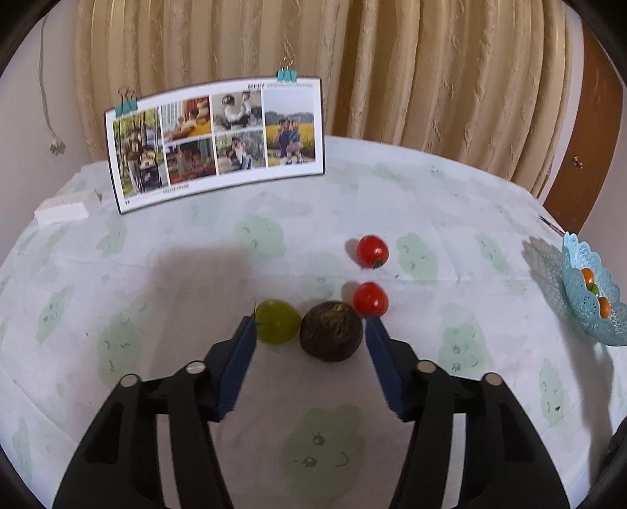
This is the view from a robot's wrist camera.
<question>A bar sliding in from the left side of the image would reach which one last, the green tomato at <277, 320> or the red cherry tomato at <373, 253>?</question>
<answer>The red cherry tomato</answer>
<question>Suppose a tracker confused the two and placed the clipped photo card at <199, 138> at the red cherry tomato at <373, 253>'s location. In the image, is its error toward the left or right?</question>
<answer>Right</answer>
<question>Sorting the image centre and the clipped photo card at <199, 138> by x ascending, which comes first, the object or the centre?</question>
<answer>The object</answer>
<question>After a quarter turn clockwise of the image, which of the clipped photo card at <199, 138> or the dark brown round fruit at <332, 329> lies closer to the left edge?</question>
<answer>The dark brown round fruit</answer>
